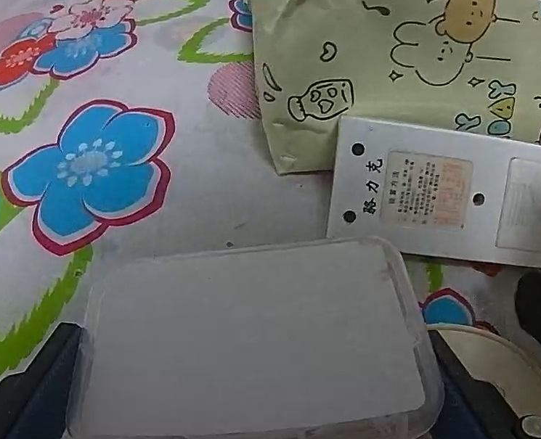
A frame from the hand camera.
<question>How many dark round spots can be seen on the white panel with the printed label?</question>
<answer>There are three dark round spots.</answer>
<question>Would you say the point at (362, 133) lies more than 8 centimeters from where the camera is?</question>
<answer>Yep</answer>
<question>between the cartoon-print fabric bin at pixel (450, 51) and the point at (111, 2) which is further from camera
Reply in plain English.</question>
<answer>The point at (111, 2) lies farther out.</answer>
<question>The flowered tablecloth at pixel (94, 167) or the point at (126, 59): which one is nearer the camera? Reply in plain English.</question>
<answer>That would be the flowered tablecloth at pixel (94, 167).</answer>
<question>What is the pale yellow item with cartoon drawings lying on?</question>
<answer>A flower-patterned cloth</answer>
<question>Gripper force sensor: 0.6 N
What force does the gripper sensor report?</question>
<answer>The gripper sensor reports 0.6 N.</answer>
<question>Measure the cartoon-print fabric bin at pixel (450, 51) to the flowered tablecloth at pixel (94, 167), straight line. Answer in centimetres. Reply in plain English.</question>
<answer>My estimate is 15.5 centimeters.</answer>
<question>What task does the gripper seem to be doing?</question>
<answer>Gripping a translucent white box</answer>
